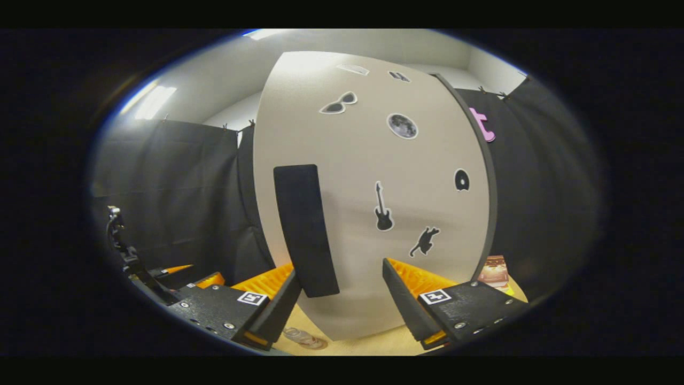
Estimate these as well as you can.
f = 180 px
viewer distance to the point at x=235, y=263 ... 109.5 cm
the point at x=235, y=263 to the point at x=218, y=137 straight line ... 120.3 cm
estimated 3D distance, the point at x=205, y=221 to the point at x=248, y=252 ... 49.2 cm
